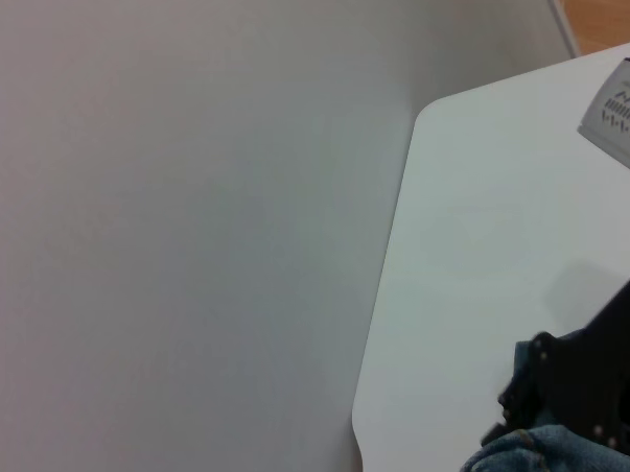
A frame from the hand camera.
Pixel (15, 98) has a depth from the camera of 13 inches.
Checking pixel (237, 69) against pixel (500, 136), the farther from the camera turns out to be pixel (500, 136).
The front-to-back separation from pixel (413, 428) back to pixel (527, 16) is 24 inches.
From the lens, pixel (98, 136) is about 15 inches away.
